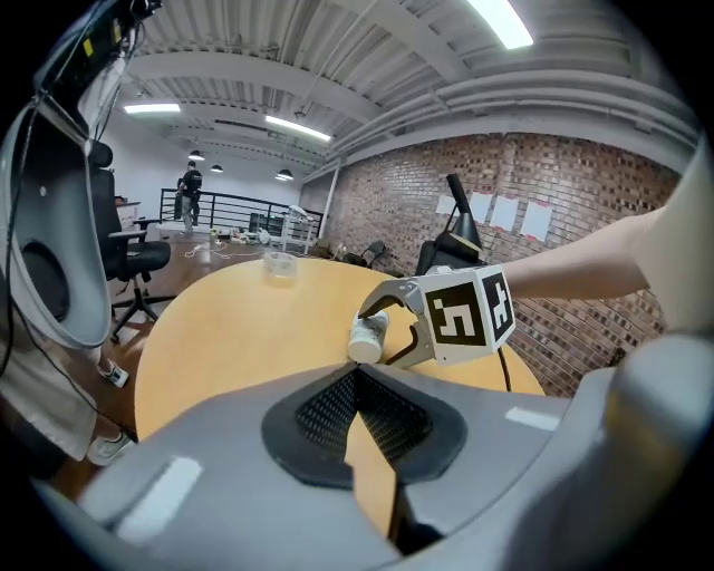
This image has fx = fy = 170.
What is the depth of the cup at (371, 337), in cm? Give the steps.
Physical span: about 5.6 cm
Edges: (351, 334), (384, 339)
Span in pixels = sqrt((384 - 351)^2 + (339 - 334)^2) = 33 px
Distance from the camera = focal length * physical span / span in pixels = 170 * 5.6 / 33 = 28.8 cm
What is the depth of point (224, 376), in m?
0.173
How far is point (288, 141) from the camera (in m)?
3.566
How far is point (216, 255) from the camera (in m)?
2.309
